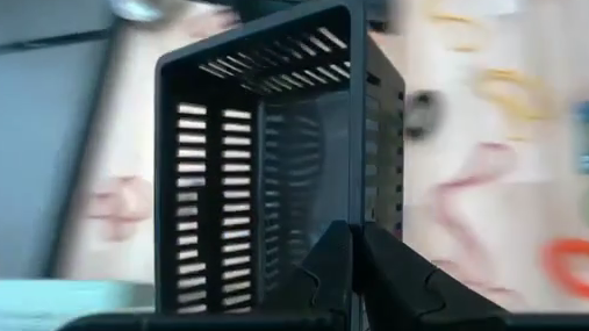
**Checking: how far is the point at (300,272) from my camera right now?**
2.9 inches.

**Could you work out the distance between the point at (117,131) and the point at (588,71)?**
20.7 inches.

**At what distance from the camera does the point at (117,131) appear?**
19.4 inches.

**The point at (455,146) or the point at (73,72): which one is nearer the camera?**
The point at (455,146).

